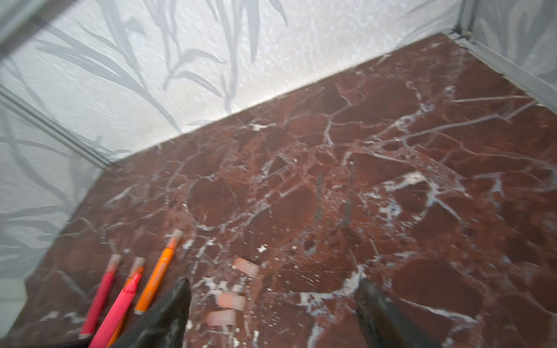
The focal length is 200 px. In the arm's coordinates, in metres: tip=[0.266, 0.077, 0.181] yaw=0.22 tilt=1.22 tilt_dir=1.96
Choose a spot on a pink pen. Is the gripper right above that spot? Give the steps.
Pink pen: at (88, 330)
Spot straight below the gripper: (334, 326)
Offset right in the image ≈ -0.417 m
Offset up in the image ≈ 0.011 m (measured parallel to the ground, though from here the point appears below the landing spot)
Image right, in the arm's axes = (cos(yaw), sin(yaw)) = (cos(0.22), sin(0.22)) = (0.976, 0.218)
Image up, in the arm's axes = (-sin(yaw), cos(yaw)) = (-0.218, 0.976)
Move = offset right × image right + offset up × image up = -0.417 × (0.976, 0.218) + 0.011 × (-0.218, 0.976) = (-0.409, -0.080) m
Goal = tip + move = (0.266, 0.077) + (-0.409, -0.080) = (-0.143, -0.003) m
Distance to move = √((-0.409)² + (-0.080)²) = 0.417 m
Lined up (within 0.02 m)? 0.417 ≥ 0.02, so no
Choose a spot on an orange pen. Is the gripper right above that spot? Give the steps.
Orange pen: at (153, 283)
Spot straight below the gripper: (334, 326)
Offset right in the image ≈ -0.289 m
Offset up in the image ≈ 0.068 m
Image right, in the arm's axes = (cos(yaw), sin(yaw)) = (cos(0.22), sin(0.22)) = (0.976, 0.218)
Image up, in the arm's axes = (-sin(yaw), cos(yaw)) = (-0.218, 0.976)
Move = offset right × image right + offset up × image up = -0.289 × (0.976, 0.218) + 0.068 × (-0.218, 0.976) = (-0.297, 0.003) m
Goal = tip + move = (0.266, 0.077) + (-0.297, 0.003) = (-0.031, 0.080) m
Distance to move = √((-0.297)² + 0.003²) = 0.297 m
Lined up (within 0.02 m)? 0.297 ≥ 0.02, so no
